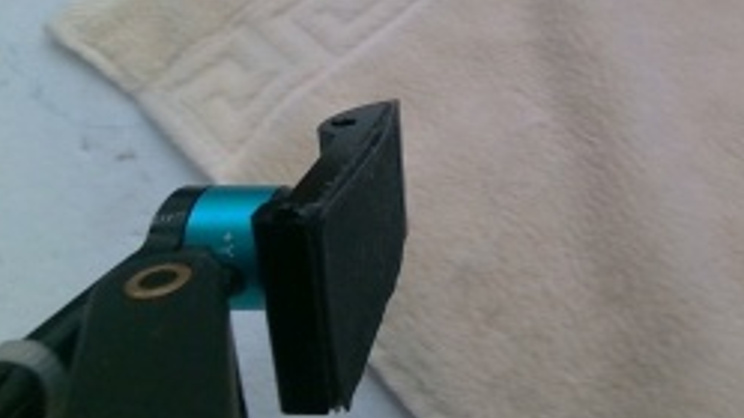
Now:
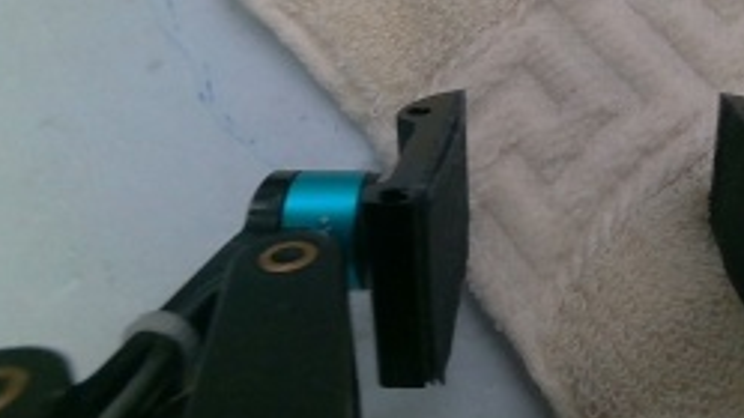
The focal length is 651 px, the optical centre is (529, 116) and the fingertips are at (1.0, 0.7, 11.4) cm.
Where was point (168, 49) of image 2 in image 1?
[12, 74]
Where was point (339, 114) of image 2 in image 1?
[119, 92]
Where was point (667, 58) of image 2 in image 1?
[309, 42]
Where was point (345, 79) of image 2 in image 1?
[122, 72]
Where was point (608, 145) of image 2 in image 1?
[272, 87]
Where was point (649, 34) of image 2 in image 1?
[300, 32]
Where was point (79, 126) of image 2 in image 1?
out of view
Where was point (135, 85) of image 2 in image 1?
out of view
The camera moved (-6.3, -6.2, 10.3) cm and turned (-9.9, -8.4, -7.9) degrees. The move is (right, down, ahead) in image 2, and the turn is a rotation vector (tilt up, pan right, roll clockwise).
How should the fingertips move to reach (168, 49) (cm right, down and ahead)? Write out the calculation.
Match in image 1: (12, 74)
Lens distortion: small
Without the rotation = (12, 74) rotated by (9.9, 8.4, 7.9) degrees = (155, -92)
Shift in y = -92 - 49 = -141 px
Pixels from centre = -92 - 116 = -208 px
Depth = (focal length * move down - pixels from centre * move ahead) / shift = (651 * (-6.2) - (-208) * 10.3) / (-141) = (-4036.2 - (-2142.4)) / (-141) = -1893.8 / (-141) = 13.4 cm
Right of the camera = (x - centre x) * depth / focal length = (168 - 529) * 13.4 / 651 = -7.4 cm
Down from the camera = (y - centre y) * depth / focal length = (49 - 116) * 13.4 / 651 = -1.4 cm
From the fingertips = (right, down, depth) - fingertips = (-7.4, -1.4, 13.4) - (1.0, 0.7, 11.4) = (-8.4, -2.1, 2.0) cm
Is that point where the fingertips would close? no
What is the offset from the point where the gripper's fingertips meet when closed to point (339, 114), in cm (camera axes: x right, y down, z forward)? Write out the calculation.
Match in image 1: (119, 92)
Lens distortion: small
Without the rotation = (119, 92) rotated by (9.9, 8.4, 7.9) degrees = (247, -64)
Shift in y = -64 - 114 = -178 px
Pixels from centre = -64 - 116 = -180 px
Depth = (focal length * move down - pixels from centre * move ahead) / shift = (651 * (-6.2) - (-180) * 10.3) / (-178) = (-4036.2 - (-1854)) / (-178) = -2182.2 / (-178) = 12.3 cm
Right of the camera = (x - centre x) * depth / focal length = (339 - 529) * 12.3 / 651 = -3.6 cm
Down from the camera = (y - centre y) * depth / focal length = (114 - 116) * 12.3 / 651 = 0.0 cm
From the fingertips = (right, down, depth) - fingertips = (-3.6, 0.0, 12.3) - (1.0, 0.7, 11.4) = (-4.6, -0.7, 0.9) cm
Is that point where the fingertips would close? maybe
